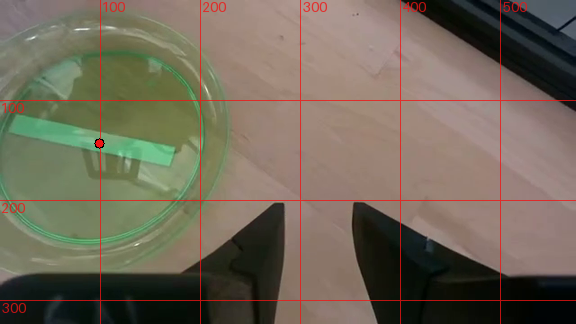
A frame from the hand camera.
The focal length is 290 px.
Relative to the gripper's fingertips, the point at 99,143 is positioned 13 cm to the left, 1 cm up and 7 cm forward.
